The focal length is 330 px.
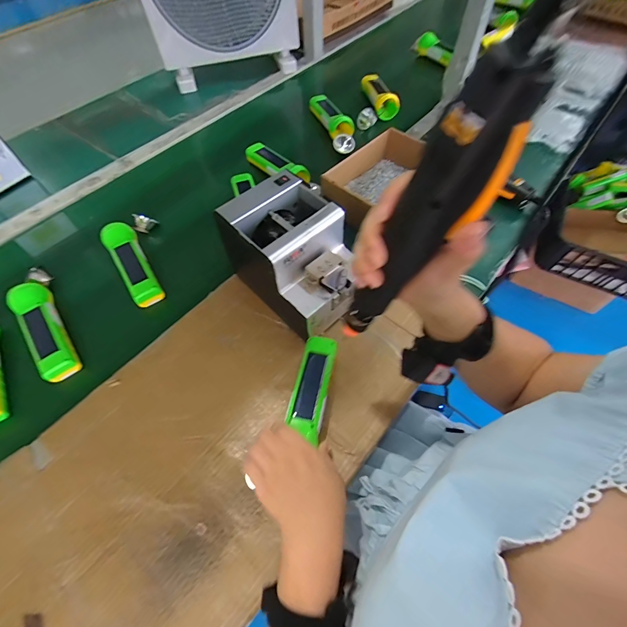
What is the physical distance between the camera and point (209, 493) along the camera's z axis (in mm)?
394

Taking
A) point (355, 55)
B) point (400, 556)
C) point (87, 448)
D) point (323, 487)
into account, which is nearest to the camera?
point (400, 556)

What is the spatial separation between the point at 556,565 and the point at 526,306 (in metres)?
1.355

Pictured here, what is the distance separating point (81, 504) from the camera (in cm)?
38.7

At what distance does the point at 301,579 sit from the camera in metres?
0.274

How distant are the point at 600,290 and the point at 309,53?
113.7 centimetres

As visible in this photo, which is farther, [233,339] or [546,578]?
[233,339]

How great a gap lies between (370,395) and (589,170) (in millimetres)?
1339

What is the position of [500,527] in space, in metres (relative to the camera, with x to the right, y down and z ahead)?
(0.118, 0.135, 0.209)

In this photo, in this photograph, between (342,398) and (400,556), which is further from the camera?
(342,398)

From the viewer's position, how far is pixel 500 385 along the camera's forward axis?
358mm

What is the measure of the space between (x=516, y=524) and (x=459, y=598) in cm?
5.5

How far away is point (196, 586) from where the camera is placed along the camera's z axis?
13.75 inches

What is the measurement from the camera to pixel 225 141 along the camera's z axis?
3.505 ft

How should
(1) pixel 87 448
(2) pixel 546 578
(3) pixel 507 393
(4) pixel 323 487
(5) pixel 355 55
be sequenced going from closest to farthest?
1. (2) pixel 546 578
2. (4) pixel 323 487
3. (3) pixel 507 393
4. (1) pixel 87 448
5. (5) pixel 355 55

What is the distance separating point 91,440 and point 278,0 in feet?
3.394

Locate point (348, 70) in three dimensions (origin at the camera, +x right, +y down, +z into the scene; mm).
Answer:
(108, -755, 1026)

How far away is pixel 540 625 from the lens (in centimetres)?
16.7

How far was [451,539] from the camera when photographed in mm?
218

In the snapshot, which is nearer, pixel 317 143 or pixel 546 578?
pixel 546 578

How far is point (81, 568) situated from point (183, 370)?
23.4 centimetres

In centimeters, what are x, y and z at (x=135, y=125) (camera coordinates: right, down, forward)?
(-47.3, -49.9, 87.9)

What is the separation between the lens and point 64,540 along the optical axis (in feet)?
1.218
